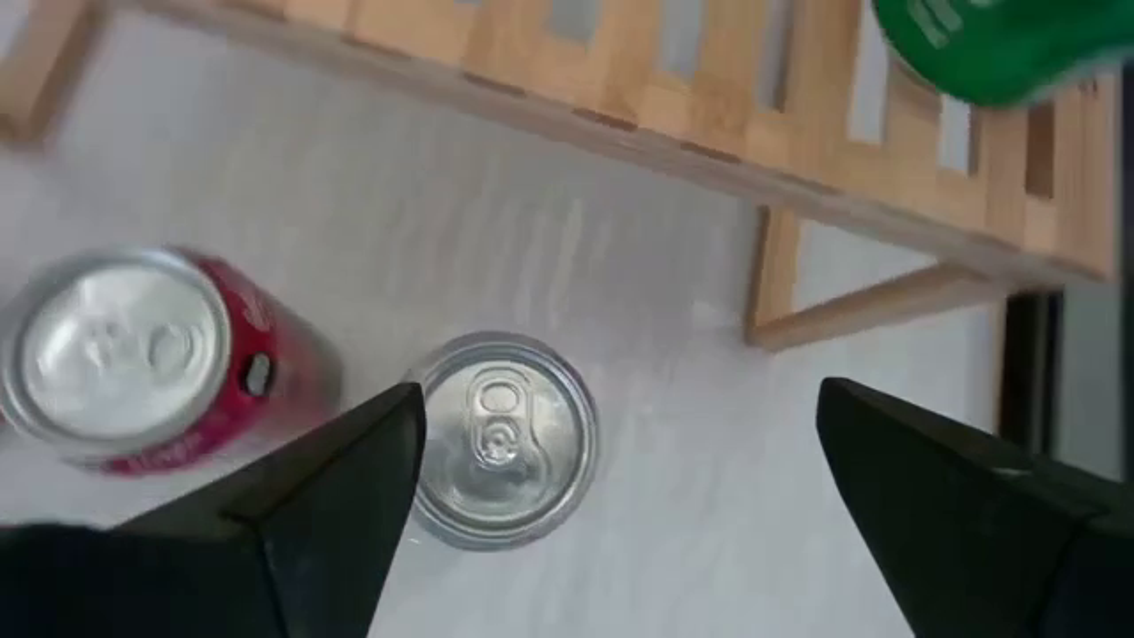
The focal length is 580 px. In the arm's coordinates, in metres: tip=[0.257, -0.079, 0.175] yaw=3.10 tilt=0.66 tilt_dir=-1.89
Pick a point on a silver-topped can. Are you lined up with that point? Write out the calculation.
Silver-topped can: at (502, 436)
Where the gripper would land if lowered straight down: (558, 433)
Offset right in the picture ≈ -0.016 m
Offset up in the picture ≈ -0.002 m
Picture right, in the arm's axes = (cos(yaw), sin(yaw)) = (cos(3.10), sin(3.10)) = (-0.999, 0.042)
Picture up, in the arm's axes = (-sin(yaw), cos(yaw)) = (-0.042, -0.999)
Move = offset right × picture right + offset up × picture up = -0.016 × (-0.999, 0.042) + (-0.002) × (-0.042, -0.999) = (0.016, 0.001) m
Target = tip + move = (0.257, -0.079) + (0.016, 0.001) = (0.273, -0.078) m
Length of the move = √(0.016² + 0.001²) = 0.016 m
Lined up (within 0.02 m)? 0.016 < 0.02, so yes
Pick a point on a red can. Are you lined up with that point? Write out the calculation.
Red can: at (151, 360)
Where the gripper would land if lowered straight down: (558, 433)
Offset right in the picture ≈ -0.105 m
Offset up in the picture ≈ 0.016 m
Picture right, in the arm's axes = (cos(yaw), sin(yaw)) = (cos(3.10), sin(3.10)) = (-0.999, 0.042)
Picture up, in the arm's axes = (-sin(yaw), cos(yaw)) = (-0.042, -0.999)
Move = offset right × picture right + offset up × picture up = -0.105 × (-0.999, 0.042) + 0.016 × (-0.042, -0.999) = (0.104, -0.020) m
Target = tip + move = (0.257, -0.079) + (0.104, -0.020) = (0.361, -0.099) m
Length of the move = √(0.104² + (-0.020)²) = 0.106 m
Lined up (within 0.02 m)? 0.106 ≥ 0.02, so no
